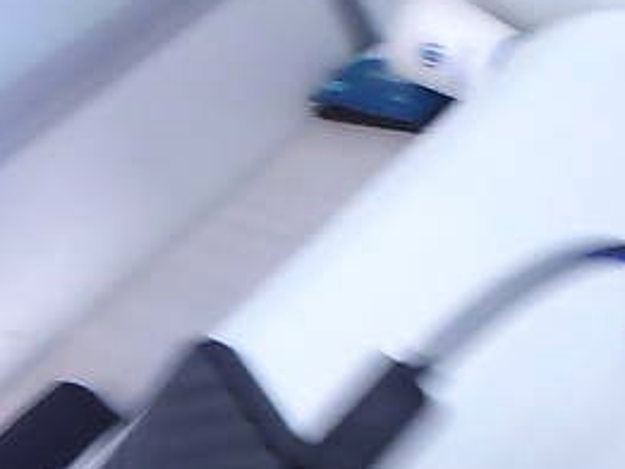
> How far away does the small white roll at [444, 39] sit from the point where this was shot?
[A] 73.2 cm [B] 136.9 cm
[A] 73.2 cm
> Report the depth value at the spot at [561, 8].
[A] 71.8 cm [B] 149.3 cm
[A] 71.8 cm
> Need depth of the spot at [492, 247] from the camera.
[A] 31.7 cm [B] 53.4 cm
[B] 53.4 cm
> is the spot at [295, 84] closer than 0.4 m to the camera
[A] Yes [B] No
[B] No
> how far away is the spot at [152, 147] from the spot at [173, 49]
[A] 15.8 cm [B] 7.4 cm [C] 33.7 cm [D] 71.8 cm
[B] 7.4 cm
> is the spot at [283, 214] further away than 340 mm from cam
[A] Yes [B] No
[A] Yes
